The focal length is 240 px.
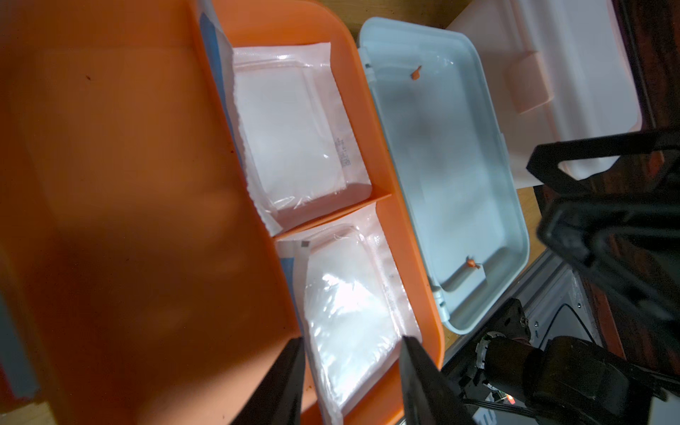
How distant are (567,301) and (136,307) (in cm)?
63.5

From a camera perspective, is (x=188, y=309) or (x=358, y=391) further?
(x=358, y=391)

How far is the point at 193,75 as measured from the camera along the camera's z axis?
0.118 metres

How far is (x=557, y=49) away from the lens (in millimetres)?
213

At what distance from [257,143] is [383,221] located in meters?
0.084

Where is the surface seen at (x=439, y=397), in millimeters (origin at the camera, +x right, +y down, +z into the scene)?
(27, 51, 71)

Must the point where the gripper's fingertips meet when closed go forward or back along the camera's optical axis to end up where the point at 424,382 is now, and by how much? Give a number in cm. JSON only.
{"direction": "back", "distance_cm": 1.8}

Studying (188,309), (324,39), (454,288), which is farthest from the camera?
(454,288)

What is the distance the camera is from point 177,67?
11.5cm

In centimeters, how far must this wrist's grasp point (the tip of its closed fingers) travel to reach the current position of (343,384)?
6.0

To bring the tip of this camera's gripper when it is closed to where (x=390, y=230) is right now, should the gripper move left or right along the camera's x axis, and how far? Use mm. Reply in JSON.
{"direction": "right", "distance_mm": 27}

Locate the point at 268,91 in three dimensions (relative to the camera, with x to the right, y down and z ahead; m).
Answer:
(-0.044, -0.063, 0.131)

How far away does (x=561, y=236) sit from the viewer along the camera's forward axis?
8.3cm

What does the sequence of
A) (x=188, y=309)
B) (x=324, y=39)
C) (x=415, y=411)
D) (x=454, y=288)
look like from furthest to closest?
(x=454, y=288), (x=324, y=39), (x=188, y=309), (x=415, y=411)

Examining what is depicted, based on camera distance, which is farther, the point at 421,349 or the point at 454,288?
the point at 454,288

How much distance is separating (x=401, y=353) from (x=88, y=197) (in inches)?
5.66

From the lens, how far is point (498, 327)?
0.354m

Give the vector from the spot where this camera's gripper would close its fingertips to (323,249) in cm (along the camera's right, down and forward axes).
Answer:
(-1.4, -3.2, 4.3)

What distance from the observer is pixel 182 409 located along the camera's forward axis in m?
0.107

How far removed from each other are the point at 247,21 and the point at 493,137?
0.765 feet

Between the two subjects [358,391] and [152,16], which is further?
[358,391]

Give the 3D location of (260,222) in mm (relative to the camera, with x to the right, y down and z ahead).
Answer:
(-47, 4, 127)

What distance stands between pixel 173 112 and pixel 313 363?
0.136 metres

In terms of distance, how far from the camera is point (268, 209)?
12.3 cm

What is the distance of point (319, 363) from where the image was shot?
0.131m

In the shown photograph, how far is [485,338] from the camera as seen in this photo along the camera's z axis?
333 mm

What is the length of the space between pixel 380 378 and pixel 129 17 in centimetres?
21.1
